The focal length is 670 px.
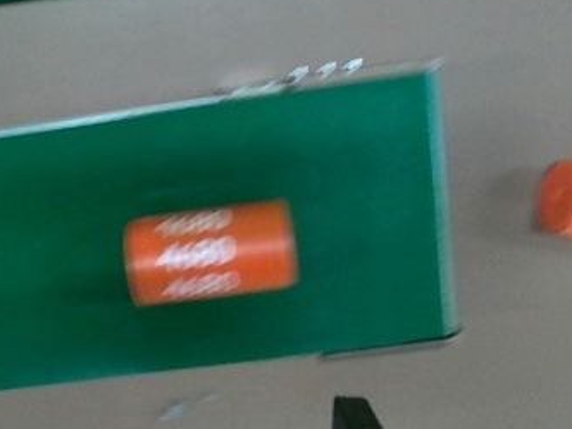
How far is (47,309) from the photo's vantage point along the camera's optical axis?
363 mm

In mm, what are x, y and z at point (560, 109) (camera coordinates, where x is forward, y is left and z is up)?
(443, -171, 67)

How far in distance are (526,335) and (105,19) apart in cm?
34.7

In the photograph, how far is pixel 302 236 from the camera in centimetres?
37.1

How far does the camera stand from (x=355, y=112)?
1.174 feet

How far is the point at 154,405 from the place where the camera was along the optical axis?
18.34 inches

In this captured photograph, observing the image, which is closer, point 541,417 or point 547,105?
point 547,105

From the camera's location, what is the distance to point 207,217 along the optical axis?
1.087ft

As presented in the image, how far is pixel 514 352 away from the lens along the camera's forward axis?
1.586 ft

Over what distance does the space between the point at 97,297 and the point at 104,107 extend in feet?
0.402

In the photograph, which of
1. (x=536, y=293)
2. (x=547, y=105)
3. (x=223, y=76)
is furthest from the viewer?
(x=536, y=293)

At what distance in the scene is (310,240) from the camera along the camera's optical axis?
372 millimetres

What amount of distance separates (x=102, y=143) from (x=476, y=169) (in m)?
0.241

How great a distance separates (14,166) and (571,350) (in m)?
0.384

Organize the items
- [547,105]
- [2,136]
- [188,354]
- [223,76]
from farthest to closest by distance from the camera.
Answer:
[547,105] > [223,76] > [188,354] > [2,136]

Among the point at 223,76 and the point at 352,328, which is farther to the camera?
the point at 223,76

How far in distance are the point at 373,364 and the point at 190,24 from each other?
25.8 cm

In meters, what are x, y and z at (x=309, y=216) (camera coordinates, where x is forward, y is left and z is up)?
(0.369, -0.012, -0.001)

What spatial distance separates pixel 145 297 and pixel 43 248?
7.4 centimetres

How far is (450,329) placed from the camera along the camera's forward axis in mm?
399

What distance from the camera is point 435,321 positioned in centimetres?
39.5

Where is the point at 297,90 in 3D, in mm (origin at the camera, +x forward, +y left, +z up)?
(351, -5, 65)

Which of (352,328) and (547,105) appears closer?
(352,328)
